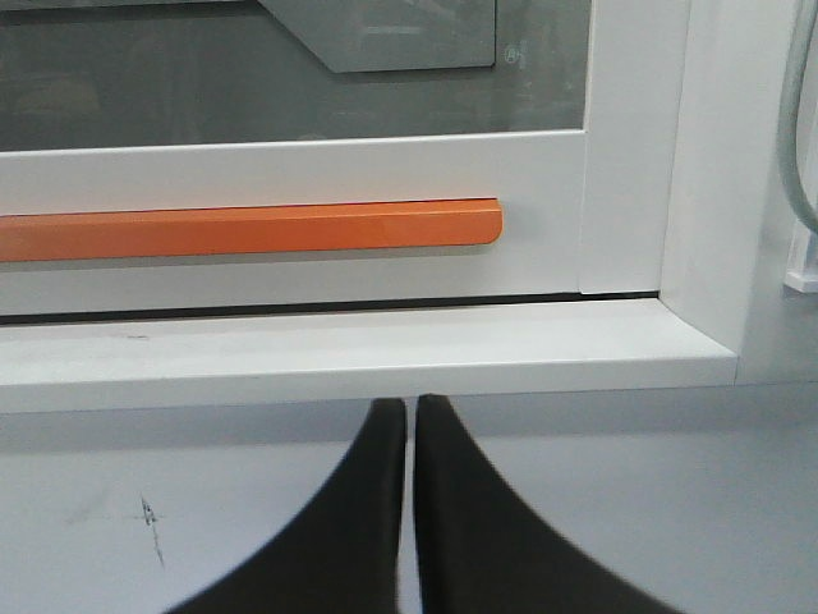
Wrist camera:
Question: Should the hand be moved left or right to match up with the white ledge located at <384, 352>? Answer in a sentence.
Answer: With the gripper as reference, the white ledge located at <384, 352> sits to the left.

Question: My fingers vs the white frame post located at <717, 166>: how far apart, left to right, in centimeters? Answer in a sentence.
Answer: Measured left/right from the fingertips, the white frame post located at <717, 166> sits 18.6cm to the right.

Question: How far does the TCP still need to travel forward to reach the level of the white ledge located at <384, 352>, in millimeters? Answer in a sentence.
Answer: The forward offset of the white ledge located at <384, 352> from the gripper's fingertips along the gripper's pointing direction is 242mm.

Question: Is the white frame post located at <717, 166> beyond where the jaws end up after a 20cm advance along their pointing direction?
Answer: Yes.

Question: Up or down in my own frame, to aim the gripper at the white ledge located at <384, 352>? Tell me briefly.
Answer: It's down in the gripper's frame.

